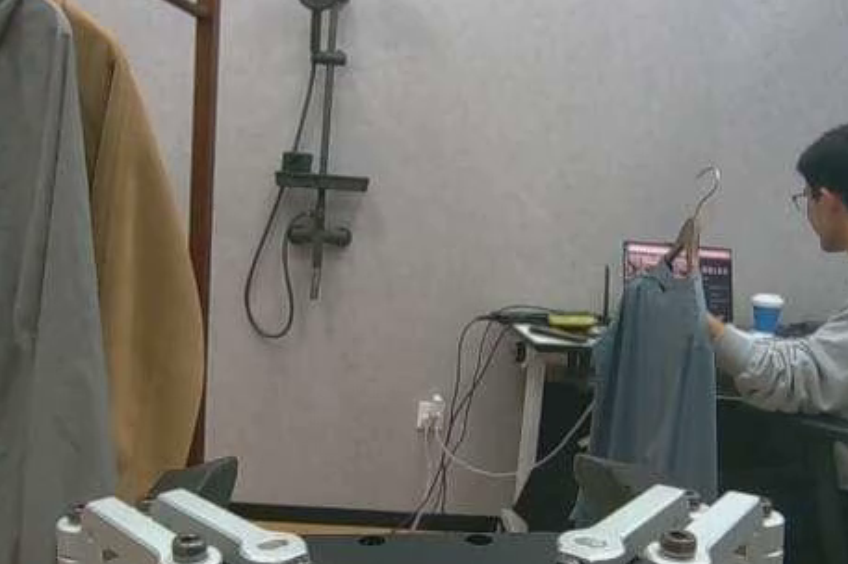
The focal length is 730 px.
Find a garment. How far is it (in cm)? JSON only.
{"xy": [654, 358], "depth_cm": 124.8}
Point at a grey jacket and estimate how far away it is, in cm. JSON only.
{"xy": [15, 446], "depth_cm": 84.8}
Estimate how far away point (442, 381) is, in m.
2.359
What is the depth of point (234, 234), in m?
2.281
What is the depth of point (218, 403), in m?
2.330
